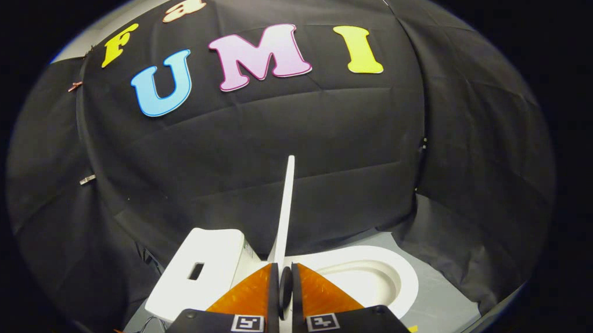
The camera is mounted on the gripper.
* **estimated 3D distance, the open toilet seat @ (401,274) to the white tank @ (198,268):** 55.1 cm
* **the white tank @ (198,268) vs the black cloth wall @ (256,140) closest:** the white tank
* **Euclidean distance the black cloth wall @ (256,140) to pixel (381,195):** 66.3 cm
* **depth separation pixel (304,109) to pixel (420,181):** 21.4 cm
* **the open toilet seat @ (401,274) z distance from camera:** 39.4 cm
